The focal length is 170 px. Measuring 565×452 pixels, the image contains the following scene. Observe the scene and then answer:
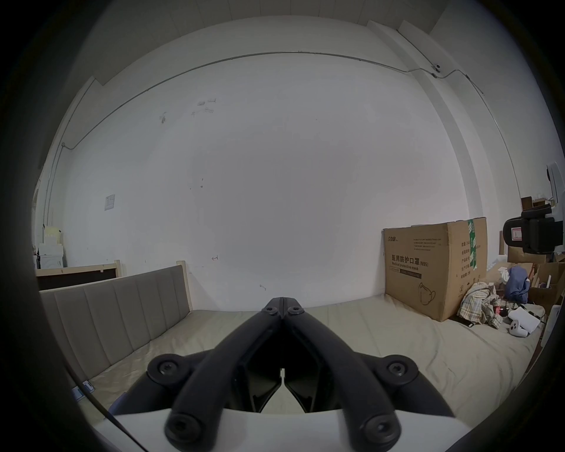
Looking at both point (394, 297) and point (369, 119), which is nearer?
point (394, 297)

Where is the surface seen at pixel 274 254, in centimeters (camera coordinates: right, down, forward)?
(-5.9, 19.3, 113.0)

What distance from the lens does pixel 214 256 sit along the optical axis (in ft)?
3.715

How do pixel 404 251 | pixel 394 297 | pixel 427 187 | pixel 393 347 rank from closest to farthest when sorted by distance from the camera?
1. pixel 393 347
2. pixel 404 251
3. pixel 394 297
4. pixel 427 187

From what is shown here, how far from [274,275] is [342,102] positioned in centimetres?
162.7

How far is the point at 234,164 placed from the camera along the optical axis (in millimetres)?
1183

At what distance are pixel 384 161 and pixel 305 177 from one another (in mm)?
715

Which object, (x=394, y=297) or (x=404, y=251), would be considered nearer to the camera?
(x=404, y=251)

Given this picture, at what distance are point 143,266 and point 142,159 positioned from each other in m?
1.054

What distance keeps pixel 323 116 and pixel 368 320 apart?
1537 millimetres

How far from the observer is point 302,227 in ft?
3.752

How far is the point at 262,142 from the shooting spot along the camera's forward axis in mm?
1195

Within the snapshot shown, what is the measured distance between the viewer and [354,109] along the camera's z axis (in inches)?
47.55

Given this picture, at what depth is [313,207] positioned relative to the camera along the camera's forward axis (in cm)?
115.3

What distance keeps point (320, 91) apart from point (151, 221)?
1.950 m

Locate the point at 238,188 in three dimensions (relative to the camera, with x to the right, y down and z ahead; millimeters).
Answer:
(-324, -277, 1167)

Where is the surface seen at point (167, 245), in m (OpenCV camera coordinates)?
(-0.935, 0.156, 1.139)

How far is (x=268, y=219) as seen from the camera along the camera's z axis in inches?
45.22

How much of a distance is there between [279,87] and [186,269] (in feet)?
5.970

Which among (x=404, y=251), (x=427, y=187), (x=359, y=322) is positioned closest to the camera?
(x=359, y=322)

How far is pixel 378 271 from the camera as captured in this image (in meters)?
1.114

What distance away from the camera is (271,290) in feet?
3.643
